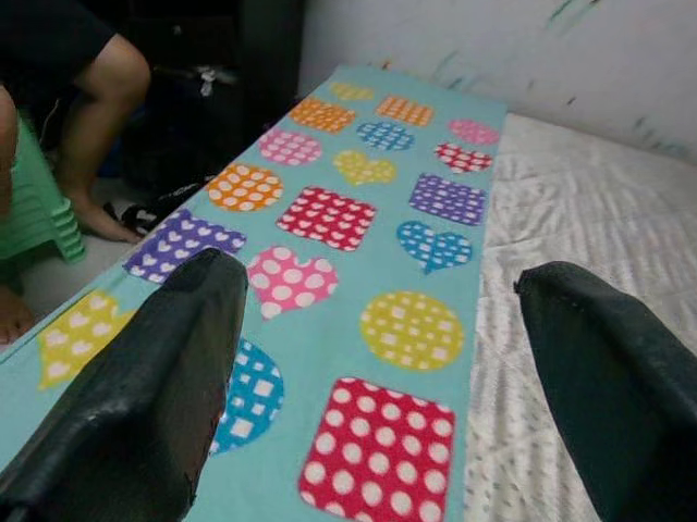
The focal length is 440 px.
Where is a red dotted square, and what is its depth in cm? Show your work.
Location: (376, 467)
Opposite edges: (315, 437), (448, 478)
Span in the image = √((448 - 315)² + (478 - 437)²) = 139 px
Real span ≈ 13.4 cm
Depth = focal length × real span / span in the image = 440 × 13.4 / 139 = 42.4 cm
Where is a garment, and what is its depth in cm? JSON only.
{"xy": [59, 24], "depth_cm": 82.6}
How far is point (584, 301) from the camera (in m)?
0.078
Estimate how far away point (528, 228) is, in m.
0.795
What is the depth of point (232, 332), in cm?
9.1
